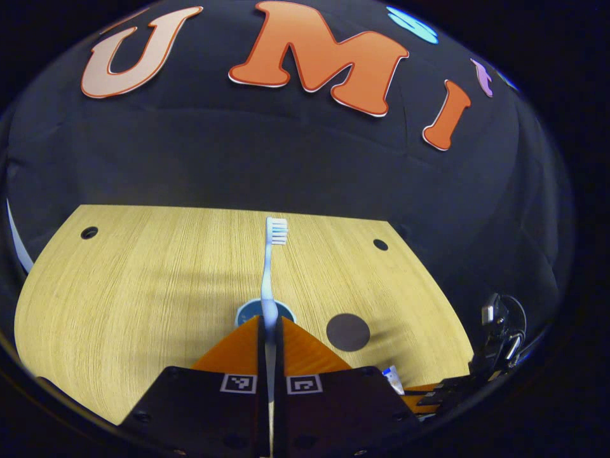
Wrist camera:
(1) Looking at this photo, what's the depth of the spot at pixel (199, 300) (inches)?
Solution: 12.3in
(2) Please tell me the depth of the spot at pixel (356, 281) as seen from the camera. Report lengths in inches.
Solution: 18.8in
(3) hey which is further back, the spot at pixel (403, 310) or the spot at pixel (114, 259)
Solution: The spot at pixel (403, 310)
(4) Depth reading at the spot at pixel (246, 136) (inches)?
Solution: 15.8in
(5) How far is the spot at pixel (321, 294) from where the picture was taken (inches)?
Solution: 16.4in
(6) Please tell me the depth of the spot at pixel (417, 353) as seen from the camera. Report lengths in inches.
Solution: 12.9in
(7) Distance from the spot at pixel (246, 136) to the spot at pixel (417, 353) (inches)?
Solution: 26.9in
